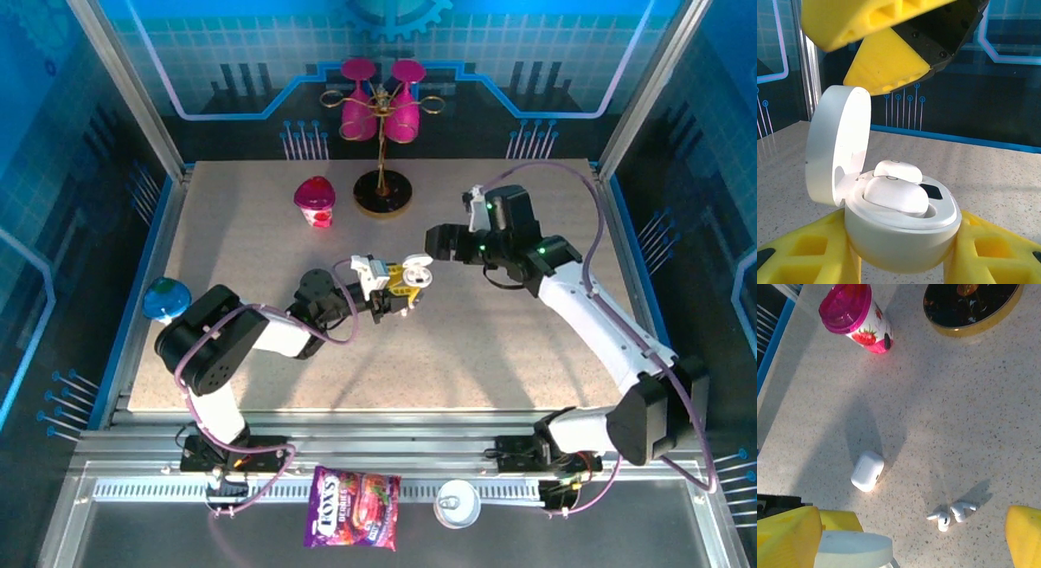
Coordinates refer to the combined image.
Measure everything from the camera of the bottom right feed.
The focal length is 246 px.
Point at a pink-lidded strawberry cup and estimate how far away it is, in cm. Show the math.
Location: (858, 321)
Endpoints: (830, 331), (878, 307)
Size in pixels = sqrt((878 - 830)**2 + (331 - 307)**2) = 54 px
Physical size ~ 8.7 cm
Depth = focal length * physical size / size in pixels = 246 * 8.7 / 54 = 39.6 cm
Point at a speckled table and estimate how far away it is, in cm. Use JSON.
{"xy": [1033, 419], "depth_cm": 29.5}
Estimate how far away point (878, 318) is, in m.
0.400
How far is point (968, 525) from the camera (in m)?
0.297
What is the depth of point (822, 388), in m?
0.516
